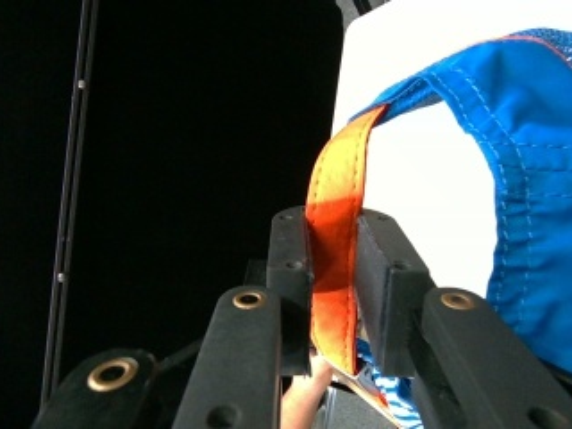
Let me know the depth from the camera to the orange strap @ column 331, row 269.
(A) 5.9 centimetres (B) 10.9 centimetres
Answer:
B
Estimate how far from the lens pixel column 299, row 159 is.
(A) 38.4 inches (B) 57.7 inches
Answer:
B
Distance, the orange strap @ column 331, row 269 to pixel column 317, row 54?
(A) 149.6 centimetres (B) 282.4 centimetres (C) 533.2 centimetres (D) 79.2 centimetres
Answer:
A
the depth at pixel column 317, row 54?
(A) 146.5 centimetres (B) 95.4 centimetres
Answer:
A
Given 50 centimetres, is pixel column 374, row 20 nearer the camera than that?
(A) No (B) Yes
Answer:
A
